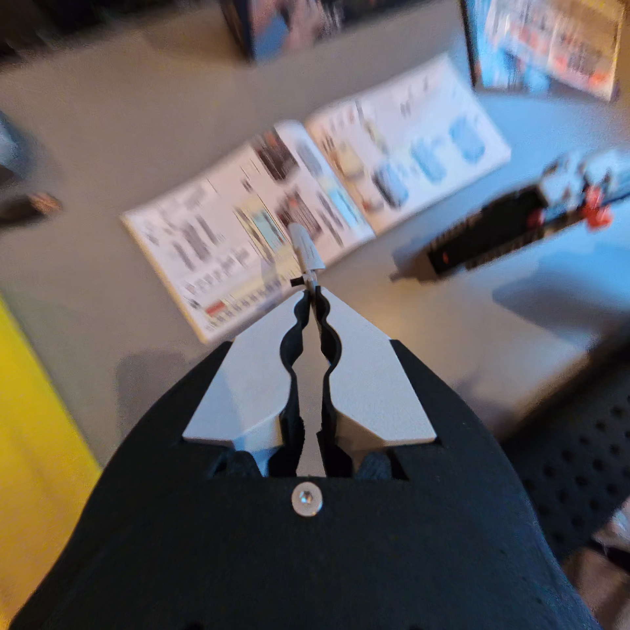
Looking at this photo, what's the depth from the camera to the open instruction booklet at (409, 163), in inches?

10.3 inches from the camera.

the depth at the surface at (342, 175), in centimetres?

About 24.9 centimetres.

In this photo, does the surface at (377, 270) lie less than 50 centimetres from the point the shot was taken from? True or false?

true

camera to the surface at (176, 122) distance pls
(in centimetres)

I'd estimate 24.1 centimetres.

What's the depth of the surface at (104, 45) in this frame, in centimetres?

Close to 24.1 centimetres.

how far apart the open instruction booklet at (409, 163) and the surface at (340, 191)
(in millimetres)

Estimated: 81 millimetres.

